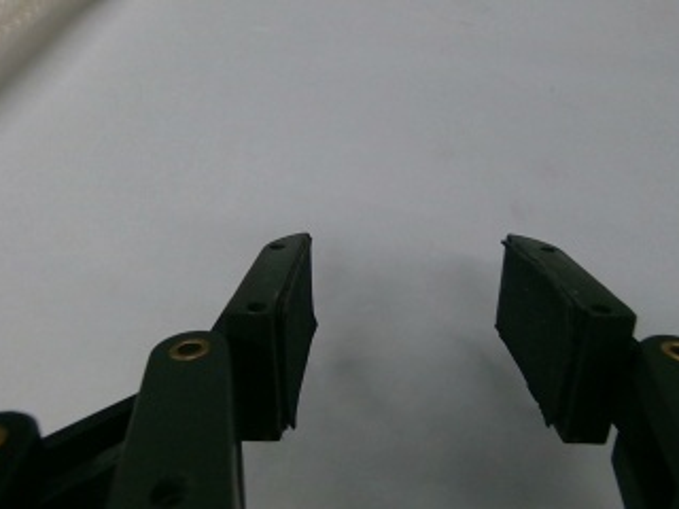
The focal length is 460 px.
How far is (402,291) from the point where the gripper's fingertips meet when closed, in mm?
15

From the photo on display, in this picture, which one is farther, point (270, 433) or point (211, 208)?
point (211, 208)

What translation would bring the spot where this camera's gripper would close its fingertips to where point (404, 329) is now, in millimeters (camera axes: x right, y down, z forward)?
(2, 13, 8)

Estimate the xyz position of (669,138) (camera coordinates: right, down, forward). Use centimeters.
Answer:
(11.0, -3.9, 14.6)

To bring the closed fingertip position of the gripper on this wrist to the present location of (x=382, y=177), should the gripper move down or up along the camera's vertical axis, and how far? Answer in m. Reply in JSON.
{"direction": "up", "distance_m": 0.032}

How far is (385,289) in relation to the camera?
0.127 meters

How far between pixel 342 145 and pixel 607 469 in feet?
0.392

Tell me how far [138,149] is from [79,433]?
12.5 cm

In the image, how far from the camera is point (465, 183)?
0.144 metres

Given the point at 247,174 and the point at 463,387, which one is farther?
the point at 247,174

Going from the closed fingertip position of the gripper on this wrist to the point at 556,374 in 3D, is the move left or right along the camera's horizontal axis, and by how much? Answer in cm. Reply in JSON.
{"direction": "right", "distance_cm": 2.0}

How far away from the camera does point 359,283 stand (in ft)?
0.422

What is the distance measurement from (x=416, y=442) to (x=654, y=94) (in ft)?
0.488

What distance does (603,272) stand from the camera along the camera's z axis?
4.82 inches

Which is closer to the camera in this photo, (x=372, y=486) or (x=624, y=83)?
(x=372, y=486)

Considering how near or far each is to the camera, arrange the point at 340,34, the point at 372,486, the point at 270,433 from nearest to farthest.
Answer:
1. the point at 270,433
2. the point at 372,486
3. the point at 340,34

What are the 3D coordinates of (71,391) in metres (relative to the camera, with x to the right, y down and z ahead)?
(-0.067, 0.034, 0.120)

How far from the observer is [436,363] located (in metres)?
0.114

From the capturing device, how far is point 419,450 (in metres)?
0.103

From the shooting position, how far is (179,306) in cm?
13.0

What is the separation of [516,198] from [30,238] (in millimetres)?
151

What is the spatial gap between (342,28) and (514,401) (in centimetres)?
16.3

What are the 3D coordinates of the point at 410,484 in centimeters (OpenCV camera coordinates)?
(1.6, 5.0, 10.0)

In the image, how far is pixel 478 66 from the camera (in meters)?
0.175

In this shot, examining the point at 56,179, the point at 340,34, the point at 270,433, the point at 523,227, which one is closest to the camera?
the point at 270,433

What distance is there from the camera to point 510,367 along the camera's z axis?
112mm

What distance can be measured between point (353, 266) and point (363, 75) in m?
0.086
